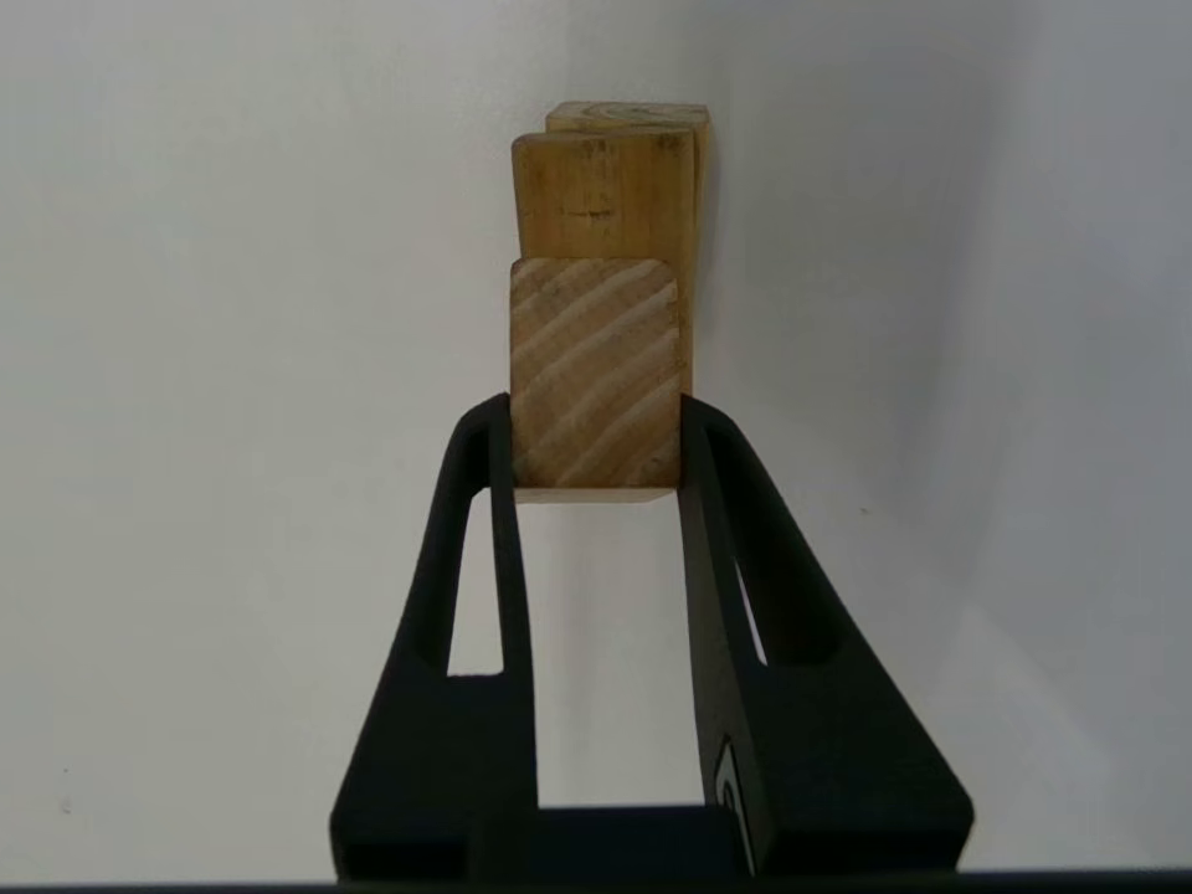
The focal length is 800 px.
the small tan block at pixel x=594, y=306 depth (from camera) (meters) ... 0.12
